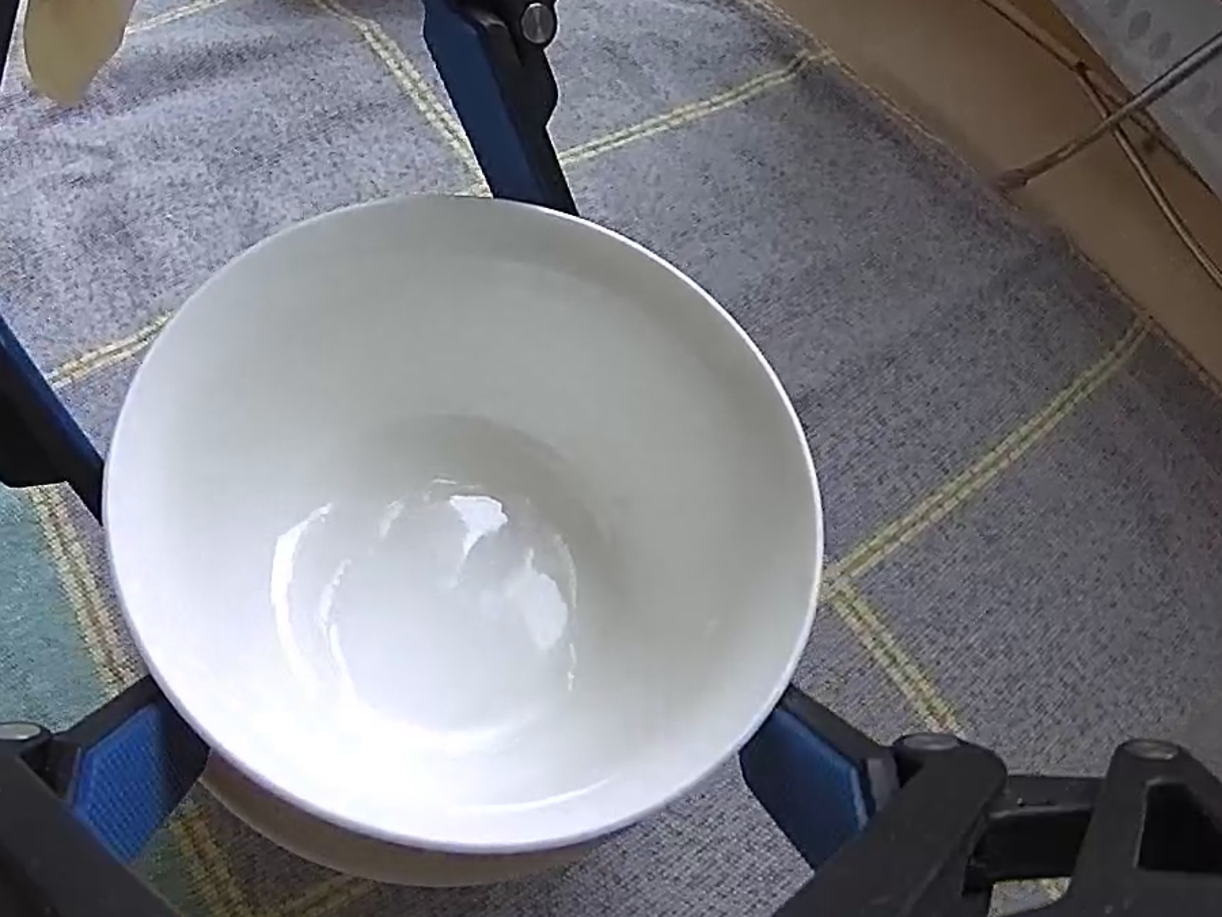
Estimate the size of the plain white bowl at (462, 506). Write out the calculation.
Actual size ~ 9.9 cm
Edges: (105, 525), (820, 525)
Apparent size = 820 - 105 = 715 px
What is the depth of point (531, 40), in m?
0.16
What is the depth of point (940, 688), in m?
0.22
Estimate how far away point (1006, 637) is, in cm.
22.6
